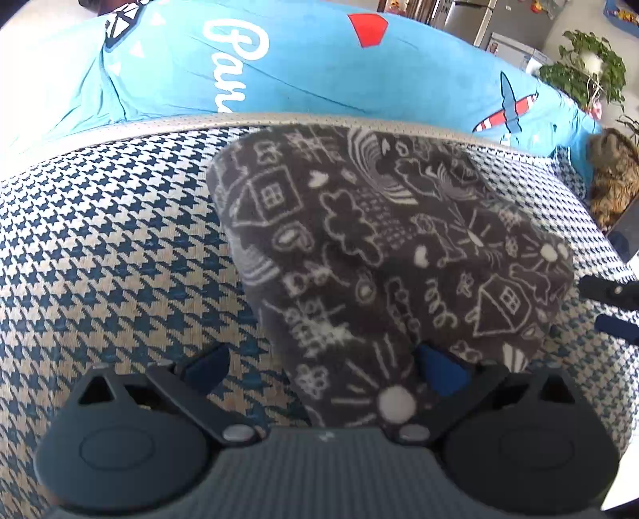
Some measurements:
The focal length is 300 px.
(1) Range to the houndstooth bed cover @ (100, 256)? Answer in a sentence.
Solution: The depth is 18.7cm.
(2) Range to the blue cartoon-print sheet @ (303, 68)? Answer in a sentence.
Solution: The depth is 31.3cm.
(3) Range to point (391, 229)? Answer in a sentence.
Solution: The depth is 15.1cm.
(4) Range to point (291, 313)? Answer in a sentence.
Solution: The depth is 13.6cm.
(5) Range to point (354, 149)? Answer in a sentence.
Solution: The depth is 17.9cm.
